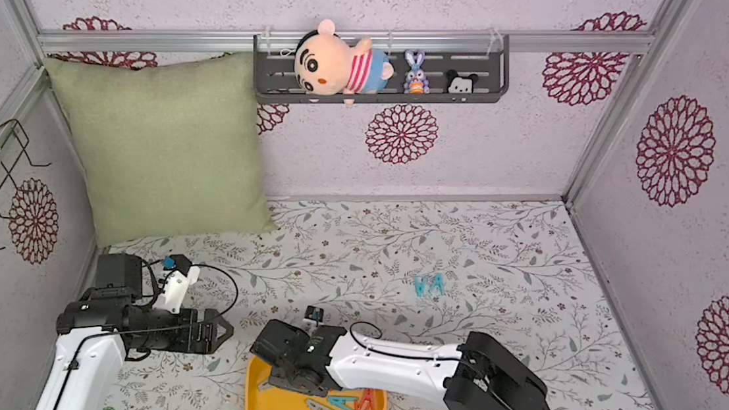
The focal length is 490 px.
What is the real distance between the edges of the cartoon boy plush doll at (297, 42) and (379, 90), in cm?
17.0
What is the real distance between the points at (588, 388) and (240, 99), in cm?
86.7
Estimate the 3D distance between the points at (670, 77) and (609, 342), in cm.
53.1
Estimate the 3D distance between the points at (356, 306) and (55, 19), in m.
0.815
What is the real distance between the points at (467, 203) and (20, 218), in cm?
99.7
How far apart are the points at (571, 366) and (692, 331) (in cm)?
21.2
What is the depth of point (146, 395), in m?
0.919
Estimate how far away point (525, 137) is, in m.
1.165
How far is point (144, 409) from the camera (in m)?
0.903
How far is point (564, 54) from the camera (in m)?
1.007
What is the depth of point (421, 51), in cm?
93.9
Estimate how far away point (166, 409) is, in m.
0.904
